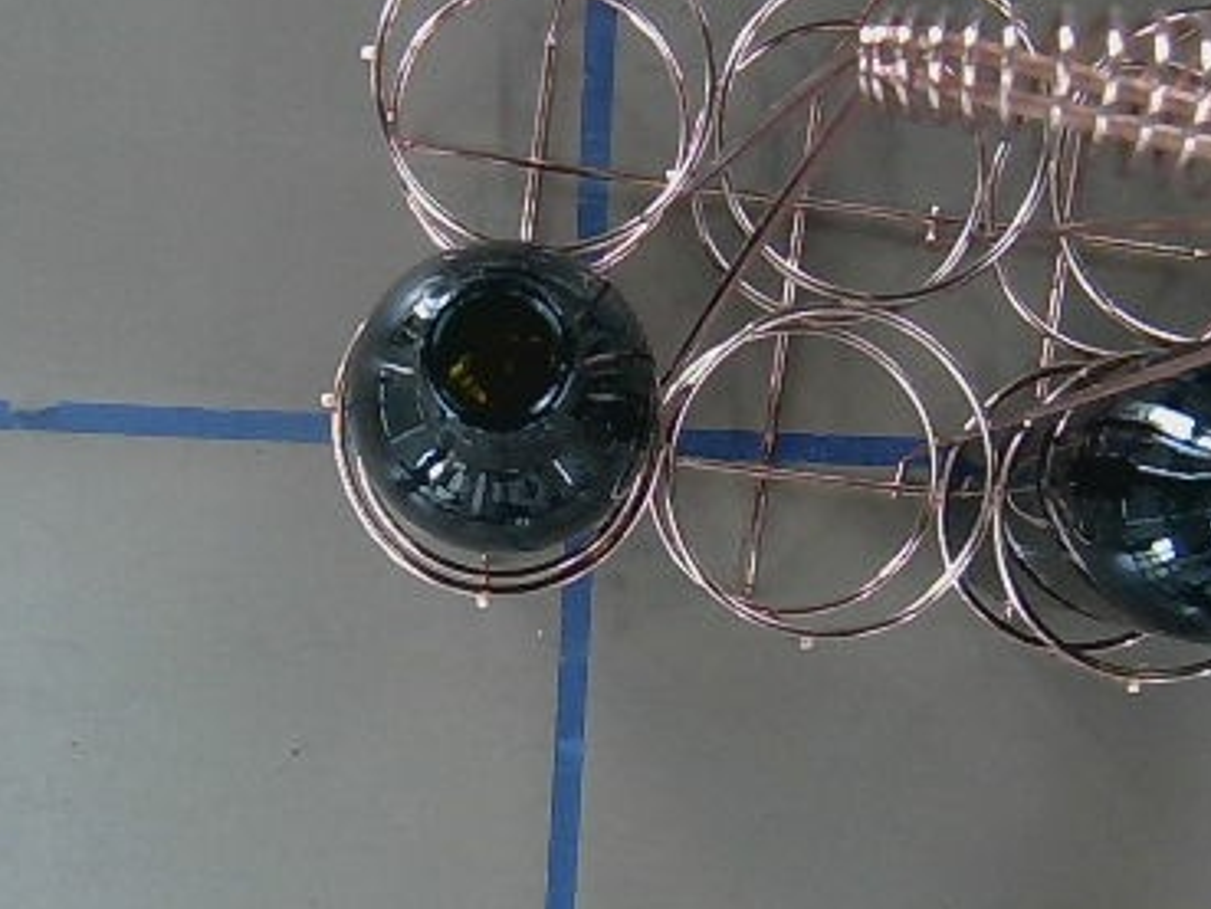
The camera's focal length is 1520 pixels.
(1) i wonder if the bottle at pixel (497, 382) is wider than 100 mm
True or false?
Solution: false
